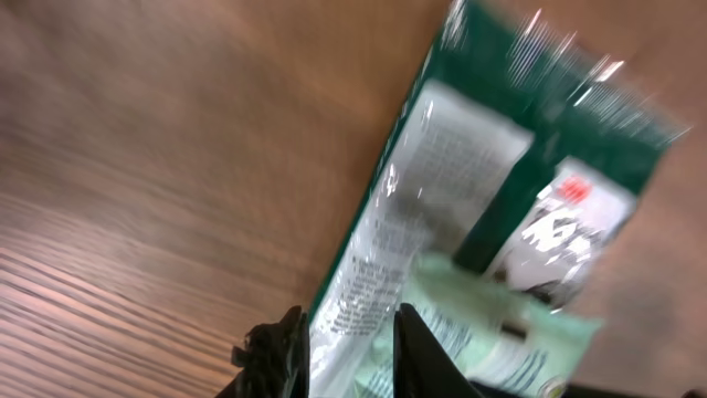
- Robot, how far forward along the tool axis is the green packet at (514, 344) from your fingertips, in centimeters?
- 4.3 centimeters
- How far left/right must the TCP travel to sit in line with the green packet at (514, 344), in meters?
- 0.071 meters right
